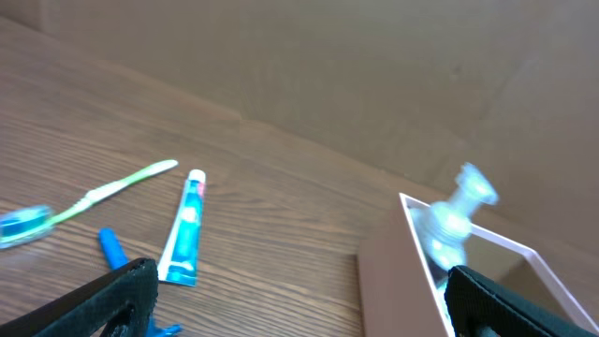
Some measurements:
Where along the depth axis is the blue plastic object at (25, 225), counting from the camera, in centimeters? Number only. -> 22.8
